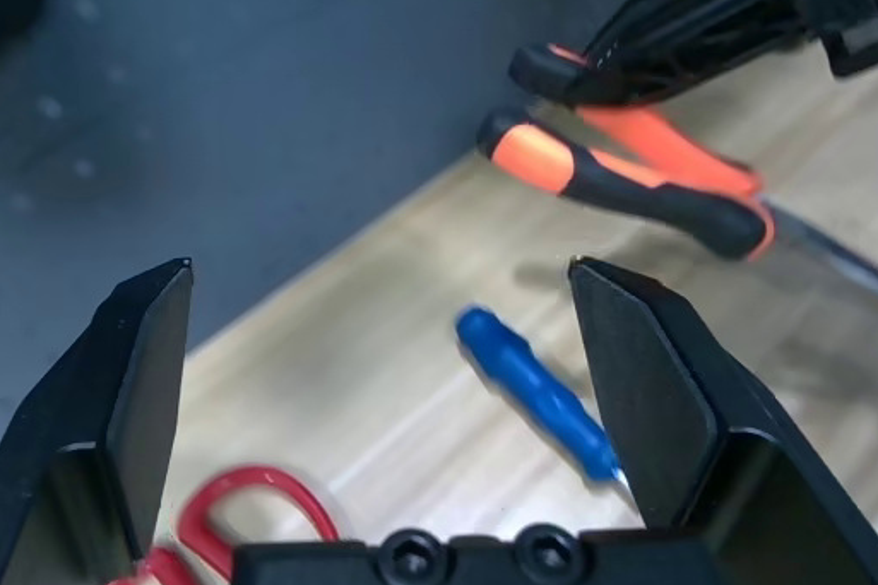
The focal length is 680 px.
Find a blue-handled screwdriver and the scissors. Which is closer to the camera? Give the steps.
Blue-handled screwdriver: at (504, 354), depth ~ 28.5 cm
Scissors: at (195, 531), depth ~ 25.4 cm
Compare the depths: 25.4 < 28.5
Closer: scissors
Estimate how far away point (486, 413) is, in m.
0.29
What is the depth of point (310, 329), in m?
0.33
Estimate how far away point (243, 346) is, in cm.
32.0
